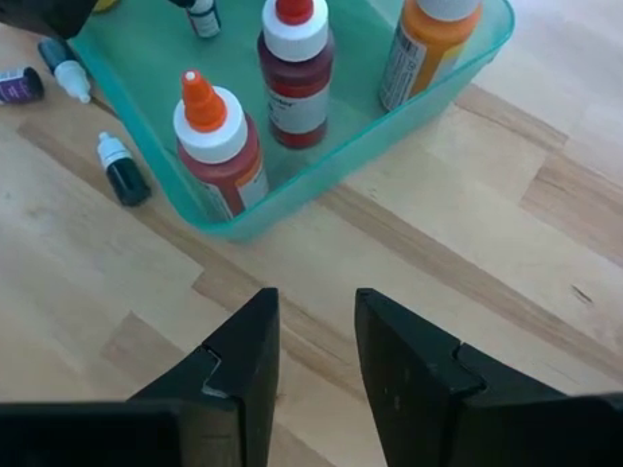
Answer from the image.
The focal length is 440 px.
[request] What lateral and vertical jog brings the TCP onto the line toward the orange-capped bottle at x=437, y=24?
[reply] 57 millimetres right, then 76 millimetres up
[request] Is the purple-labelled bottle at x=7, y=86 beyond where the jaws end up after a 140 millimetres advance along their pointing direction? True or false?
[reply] true
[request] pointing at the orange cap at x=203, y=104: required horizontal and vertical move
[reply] 39 millimetres left, then 46 millimetres up
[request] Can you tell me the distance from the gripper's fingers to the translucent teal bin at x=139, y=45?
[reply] 255 millimetres
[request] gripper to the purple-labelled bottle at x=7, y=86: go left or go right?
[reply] left
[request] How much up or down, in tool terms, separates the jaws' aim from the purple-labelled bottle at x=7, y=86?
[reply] 49 millimetres up
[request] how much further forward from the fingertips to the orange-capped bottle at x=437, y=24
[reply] 119 millimetres
